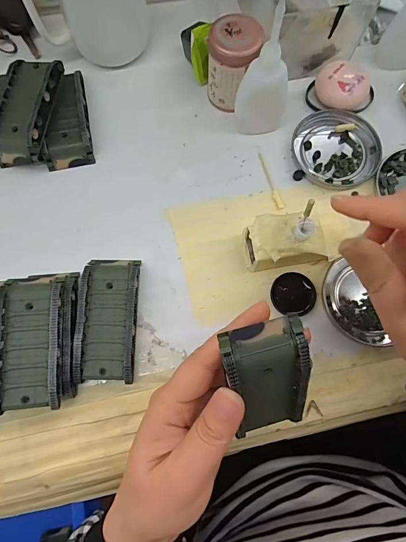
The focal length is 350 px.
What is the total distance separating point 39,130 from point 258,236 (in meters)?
0.209

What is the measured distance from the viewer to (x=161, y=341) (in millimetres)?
280

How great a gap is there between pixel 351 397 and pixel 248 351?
14.3 cm

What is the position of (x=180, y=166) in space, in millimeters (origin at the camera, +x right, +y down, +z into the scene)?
(-20, -96, 321)

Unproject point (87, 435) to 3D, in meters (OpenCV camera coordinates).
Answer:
(-0.084, 0.121, 0.255)

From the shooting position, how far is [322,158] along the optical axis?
32.3 centimetres

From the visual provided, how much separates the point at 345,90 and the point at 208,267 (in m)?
0.206

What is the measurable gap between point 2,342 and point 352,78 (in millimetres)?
369

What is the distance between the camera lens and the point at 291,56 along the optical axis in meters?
0.334

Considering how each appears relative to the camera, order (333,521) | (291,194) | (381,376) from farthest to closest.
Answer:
(291,194) → (381,376) → (333,521)

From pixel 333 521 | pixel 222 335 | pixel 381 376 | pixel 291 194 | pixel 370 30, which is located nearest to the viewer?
pixel 222 335

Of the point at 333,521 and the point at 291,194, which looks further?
the point at 291,194

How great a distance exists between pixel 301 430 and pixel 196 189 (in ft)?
0.712

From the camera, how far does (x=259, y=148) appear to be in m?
0.327

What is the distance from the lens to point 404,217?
170 mm

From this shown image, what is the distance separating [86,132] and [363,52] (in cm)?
29.2

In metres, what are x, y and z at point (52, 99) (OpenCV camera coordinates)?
(-0.134, -0.153, 0.311)

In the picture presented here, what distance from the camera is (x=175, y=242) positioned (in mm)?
303

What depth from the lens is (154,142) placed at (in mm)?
328

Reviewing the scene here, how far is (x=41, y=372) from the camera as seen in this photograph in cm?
25.0

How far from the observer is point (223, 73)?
11.80 inches

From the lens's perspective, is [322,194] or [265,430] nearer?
[265,430]

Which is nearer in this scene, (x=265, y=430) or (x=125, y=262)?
(x=265, y=430)
